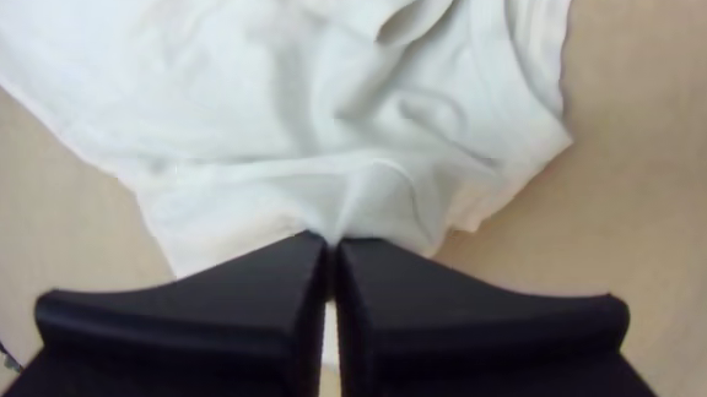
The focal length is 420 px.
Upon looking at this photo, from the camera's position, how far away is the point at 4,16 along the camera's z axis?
213 millimetres

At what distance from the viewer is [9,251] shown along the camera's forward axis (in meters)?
0.275

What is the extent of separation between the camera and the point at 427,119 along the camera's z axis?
0.165m

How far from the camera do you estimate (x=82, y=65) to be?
0.203 meters

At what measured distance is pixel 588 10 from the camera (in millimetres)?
147

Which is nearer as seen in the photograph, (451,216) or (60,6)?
(451,216)

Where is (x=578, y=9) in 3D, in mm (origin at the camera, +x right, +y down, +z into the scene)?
(98, -76, 148)

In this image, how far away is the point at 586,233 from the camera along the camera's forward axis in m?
0.169

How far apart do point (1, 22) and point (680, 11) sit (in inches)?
16.90

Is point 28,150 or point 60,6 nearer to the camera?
point 60,6

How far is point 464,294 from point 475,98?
0.396ft

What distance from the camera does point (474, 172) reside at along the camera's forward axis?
6.34 inches

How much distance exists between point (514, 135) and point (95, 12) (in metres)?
0.233

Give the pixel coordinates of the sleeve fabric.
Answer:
(372,201)

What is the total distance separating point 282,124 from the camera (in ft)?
0.575

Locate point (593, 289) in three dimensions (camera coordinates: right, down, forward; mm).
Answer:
(113, 48, 174)

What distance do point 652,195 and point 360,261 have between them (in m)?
0.157

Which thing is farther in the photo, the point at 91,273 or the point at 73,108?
the point at 91,273
